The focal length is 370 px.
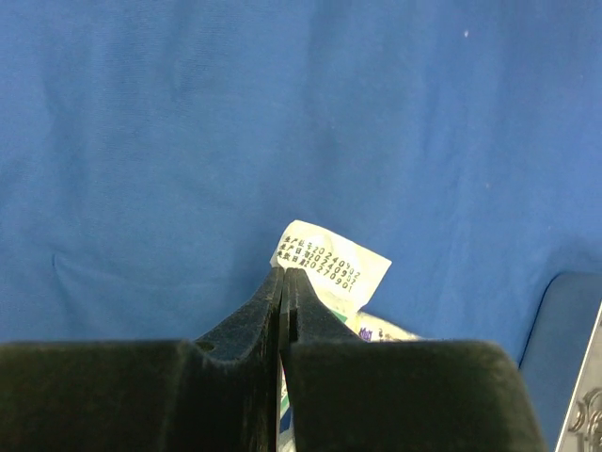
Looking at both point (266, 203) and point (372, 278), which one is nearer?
point (372, 278)

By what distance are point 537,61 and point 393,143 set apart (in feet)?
0.43

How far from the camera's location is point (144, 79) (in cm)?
18.3

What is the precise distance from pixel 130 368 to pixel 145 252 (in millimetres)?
165

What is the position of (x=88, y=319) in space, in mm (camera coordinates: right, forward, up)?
(-104, 178, -45)

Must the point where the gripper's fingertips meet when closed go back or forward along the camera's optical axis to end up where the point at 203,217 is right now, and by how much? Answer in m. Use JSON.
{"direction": "forward", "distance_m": 0.043}

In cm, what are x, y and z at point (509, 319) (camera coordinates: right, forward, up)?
(14.3, 25.4, -6.4)

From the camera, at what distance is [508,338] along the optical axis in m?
0.25

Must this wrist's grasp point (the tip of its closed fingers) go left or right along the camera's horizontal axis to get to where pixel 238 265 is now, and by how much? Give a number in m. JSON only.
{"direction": "left", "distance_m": 0.027}

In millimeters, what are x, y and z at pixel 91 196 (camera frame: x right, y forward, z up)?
(-102, 177, 15)

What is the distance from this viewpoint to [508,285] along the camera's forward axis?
0.829ft

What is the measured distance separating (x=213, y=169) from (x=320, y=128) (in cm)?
6.4

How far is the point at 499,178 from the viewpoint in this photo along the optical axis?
0.25 m

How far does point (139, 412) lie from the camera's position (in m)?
0.03

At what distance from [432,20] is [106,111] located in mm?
195

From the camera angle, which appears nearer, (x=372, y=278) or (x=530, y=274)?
(x=372, y=278)

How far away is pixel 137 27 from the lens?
0.18 m

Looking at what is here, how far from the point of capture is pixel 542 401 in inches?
9.04

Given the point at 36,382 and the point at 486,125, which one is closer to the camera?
the point at 36,382

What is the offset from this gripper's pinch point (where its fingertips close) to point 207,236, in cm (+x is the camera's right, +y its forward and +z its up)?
(-4.3, 4.4, 1.3)

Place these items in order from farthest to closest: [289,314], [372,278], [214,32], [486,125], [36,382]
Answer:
[486,125] → [214,32] → [372,278] → [289,314] → [36,382]

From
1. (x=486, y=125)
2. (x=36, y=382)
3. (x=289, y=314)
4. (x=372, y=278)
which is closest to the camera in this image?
(x=36, y=382)

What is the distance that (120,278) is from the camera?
0.596 ft

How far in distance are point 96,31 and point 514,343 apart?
312 millimetres

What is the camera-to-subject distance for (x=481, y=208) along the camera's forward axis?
0.24 m

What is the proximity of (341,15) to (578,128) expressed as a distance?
19.5 cm

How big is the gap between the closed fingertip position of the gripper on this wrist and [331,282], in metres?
0.02
